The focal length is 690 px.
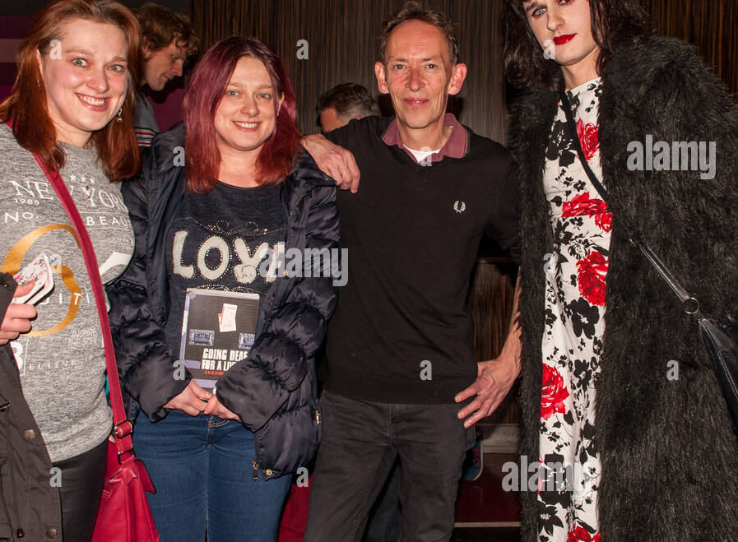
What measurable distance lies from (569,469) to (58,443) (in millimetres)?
1276

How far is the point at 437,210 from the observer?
2.07 m

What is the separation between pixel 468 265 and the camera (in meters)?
2.12

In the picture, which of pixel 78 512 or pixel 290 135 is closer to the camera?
pixel 78 512

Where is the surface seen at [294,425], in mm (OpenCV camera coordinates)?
(-189, 394, 1730)

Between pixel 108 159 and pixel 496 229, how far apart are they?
1.15m

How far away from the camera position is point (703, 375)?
1.63 metres

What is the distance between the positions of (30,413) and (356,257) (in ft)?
3.41

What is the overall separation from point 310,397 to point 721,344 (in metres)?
0.96

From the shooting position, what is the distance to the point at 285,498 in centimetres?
192

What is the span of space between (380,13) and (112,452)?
4504 mm

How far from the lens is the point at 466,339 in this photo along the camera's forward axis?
2094mm

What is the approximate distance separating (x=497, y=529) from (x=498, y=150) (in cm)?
221

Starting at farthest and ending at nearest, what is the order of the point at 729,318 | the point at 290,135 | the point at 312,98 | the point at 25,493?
the point at 312,98 > the point at 290,135 > the point at 729,318 > the point at 25,493

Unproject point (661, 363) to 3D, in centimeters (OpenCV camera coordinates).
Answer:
(66, 21, 163)

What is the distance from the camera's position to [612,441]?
65.9 inches

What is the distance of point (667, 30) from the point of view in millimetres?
5544

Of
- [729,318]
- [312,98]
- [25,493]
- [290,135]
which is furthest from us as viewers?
[312,98]

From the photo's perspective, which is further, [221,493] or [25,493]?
[221,493]

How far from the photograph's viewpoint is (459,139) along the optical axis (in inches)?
85.1

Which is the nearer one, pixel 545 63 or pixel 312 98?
pixel 545 63

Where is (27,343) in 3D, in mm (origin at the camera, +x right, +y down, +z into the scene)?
(-738, 156, 1424)

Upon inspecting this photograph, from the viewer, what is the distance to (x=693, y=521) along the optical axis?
5.26 feet
